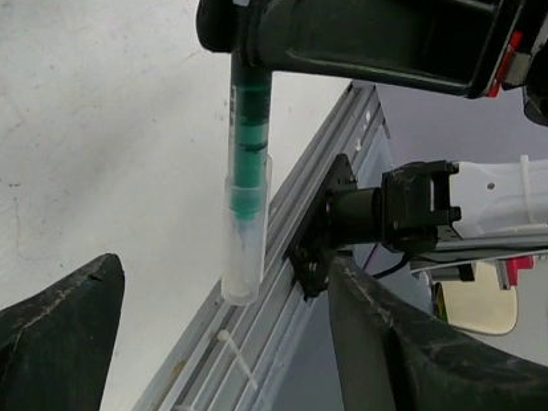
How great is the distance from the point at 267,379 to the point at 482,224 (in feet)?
0.803

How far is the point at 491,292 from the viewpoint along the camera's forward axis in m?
1.824

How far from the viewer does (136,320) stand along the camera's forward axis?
1.082 ft

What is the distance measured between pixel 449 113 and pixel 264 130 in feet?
2.387

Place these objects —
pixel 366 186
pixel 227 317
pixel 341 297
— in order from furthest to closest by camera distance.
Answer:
pixel 366 186
pixel 227 317
pixel 341 297

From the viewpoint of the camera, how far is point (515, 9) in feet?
0.483

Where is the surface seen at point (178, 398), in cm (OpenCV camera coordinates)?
(-6.7, 13.6, 36.2)

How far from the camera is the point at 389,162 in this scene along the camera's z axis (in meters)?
0.855

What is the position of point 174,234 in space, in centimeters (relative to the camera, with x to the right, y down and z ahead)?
(-7.2, 2.1, 37.1)

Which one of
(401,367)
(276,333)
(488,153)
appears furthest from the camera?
(488,153)

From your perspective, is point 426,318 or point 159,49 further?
point 159,49

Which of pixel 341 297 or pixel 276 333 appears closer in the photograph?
pixel 341 297

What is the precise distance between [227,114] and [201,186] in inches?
3.09

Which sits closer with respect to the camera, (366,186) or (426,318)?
(426,318)

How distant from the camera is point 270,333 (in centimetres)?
47.9

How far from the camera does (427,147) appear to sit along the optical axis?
84.0 cm

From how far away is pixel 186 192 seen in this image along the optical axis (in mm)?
389

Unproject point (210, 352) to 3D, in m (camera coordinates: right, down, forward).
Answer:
(-0.049, 0.113, 0.399)

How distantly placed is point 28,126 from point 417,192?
36.9 cm

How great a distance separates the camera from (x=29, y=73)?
277 mm

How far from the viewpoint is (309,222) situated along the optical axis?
0.555 metres

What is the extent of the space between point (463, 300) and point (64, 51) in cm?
179.9

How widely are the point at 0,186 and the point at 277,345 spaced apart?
0.308 m
